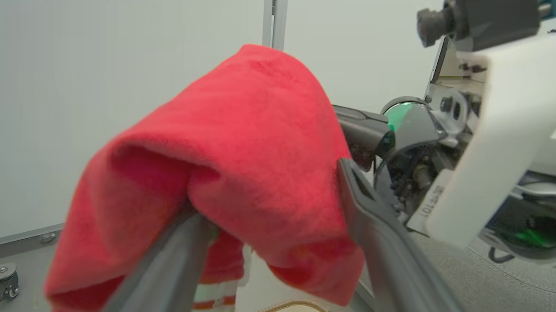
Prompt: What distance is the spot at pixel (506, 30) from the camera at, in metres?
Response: 0.100 metres

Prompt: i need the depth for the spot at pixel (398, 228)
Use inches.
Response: 2.8 inches

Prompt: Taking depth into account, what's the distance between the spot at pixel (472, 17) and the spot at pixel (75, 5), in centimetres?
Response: 72.6 centimetres

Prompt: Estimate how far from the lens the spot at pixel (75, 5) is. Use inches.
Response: 21.1 inches

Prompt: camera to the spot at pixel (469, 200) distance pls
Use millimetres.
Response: 95 millimetres

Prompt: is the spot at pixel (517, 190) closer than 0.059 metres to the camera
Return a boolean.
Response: False

